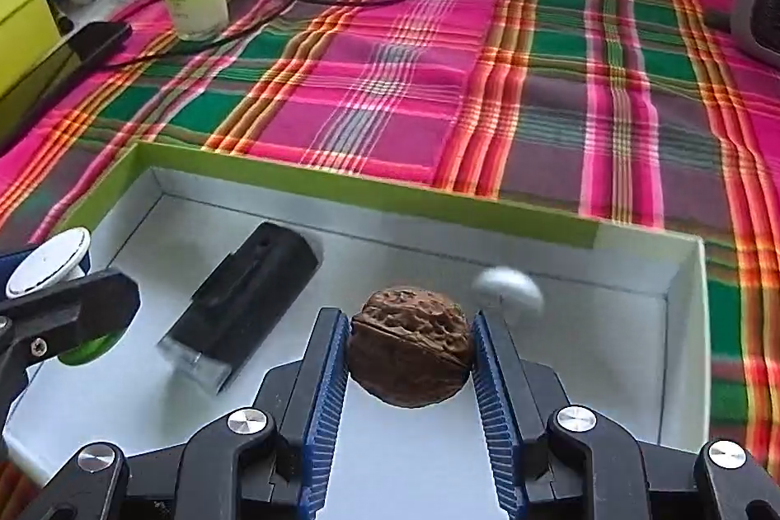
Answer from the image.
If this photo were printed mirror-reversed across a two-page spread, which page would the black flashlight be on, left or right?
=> right
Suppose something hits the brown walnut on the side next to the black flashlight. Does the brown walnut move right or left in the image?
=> right
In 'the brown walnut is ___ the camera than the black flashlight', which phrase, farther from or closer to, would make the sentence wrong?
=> farther from
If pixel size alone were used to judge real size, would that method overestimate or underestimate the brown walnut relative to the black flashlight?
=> overestimate
